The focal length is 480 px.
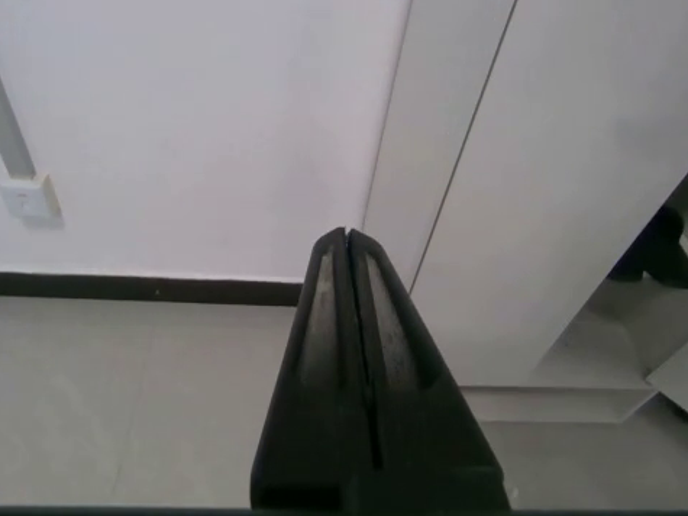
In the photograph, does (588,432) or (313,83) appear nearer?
(313,83)

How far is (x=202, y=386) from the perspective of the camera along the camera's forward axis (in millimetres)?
869

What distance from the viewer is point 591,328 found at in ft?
3.043

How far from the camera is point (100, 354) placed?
0.870 meters

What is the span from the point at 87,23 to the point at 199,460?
2.272 ft

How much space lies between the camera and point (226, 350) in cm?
92.7

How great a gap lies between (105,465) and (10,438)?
0.563 ft

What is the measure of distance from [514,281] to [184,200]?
553 millimetres

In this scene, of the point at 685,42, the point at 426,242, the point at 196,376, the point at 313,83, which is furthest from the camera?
the point at 196,376

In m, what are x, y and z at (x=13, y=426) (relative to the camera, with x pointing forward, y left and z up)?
(0.759, 0.570, -0.292)

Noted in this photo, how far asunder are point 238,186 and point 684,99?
2.004ft

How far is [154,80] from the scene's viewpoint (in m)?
0.674

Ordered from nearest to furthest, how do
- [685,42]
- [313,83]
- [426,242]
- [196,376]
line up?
[685,42], [426,242], [313,83], [196,376]

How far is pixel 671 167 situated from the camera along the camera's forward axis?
528 millimetres

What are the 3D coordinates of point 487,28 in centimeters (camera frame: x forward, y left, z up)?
(40.9, -12.0, 19.4)

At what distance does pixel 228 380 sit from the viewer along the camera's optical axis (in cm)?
88.8

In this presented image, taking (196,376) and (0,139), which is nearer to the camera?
(0,139)

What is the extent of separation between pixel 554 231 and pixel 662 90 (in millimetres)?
175

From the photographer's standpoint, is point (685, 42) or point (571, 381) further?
point (571, 381)

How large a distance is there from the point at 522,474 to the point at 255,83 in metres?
0.828

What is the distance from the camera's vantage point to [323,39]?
2.201 ft

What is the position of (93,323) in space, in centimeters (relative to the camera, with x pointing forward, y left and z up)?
(90.6, 50.6, -13.3)

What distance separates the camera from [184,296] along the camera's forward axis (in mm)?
961
